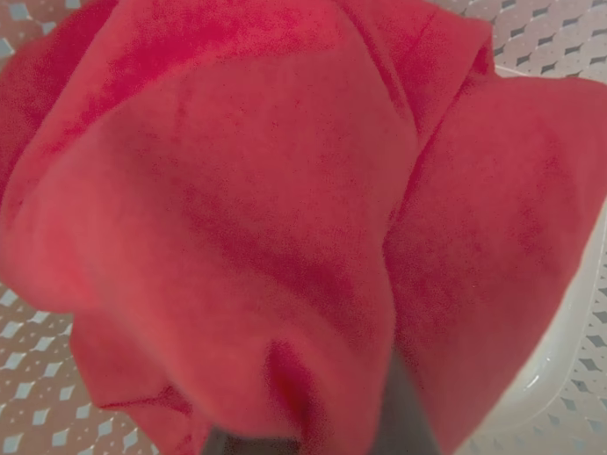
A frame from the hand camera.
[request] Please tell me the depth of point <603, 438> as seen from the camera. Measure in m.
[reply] 0.198
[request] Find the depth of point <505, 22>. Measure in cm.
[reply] 15.4
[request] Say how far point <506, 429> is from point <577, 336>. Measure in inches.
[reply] 2.6
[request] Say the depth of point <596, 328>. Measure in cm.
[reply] 21.7
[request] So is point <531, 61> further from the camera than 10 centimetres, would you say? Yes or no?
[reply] Yes.
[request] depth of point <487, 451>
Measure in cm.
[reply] 22.7
